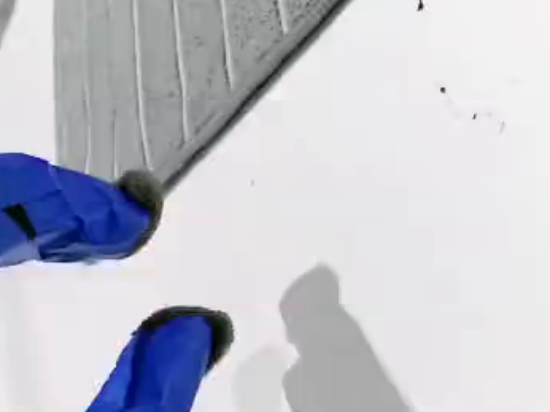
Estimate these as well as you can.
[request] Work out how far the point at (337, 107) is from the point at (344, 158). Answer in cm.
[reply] 1.1
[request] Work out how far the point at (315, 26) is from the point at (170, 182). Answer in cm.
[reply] 6.7
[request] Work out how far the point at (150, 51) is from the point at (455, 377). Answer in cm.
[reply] 15.0
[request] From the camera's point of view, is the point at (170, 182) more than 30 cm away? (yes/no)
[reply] No.
